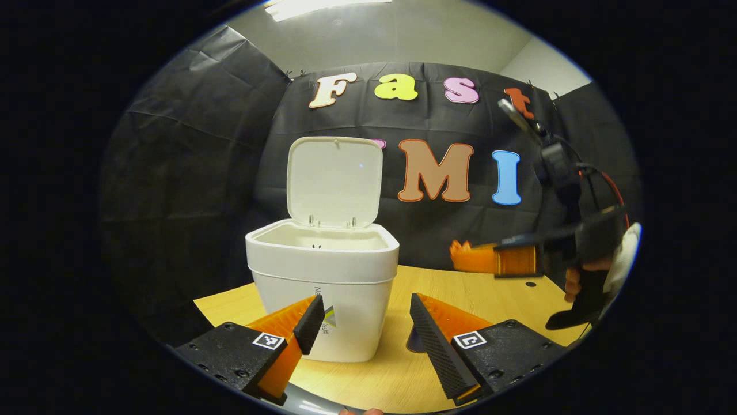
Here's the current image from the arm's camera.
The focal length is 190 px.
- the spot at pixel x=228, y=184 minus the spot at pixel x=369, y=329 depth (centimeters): 42.8
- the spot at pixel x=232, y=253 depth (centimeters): 69.0
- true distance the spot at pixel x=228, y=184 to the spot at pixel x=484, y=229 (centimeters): 115.1
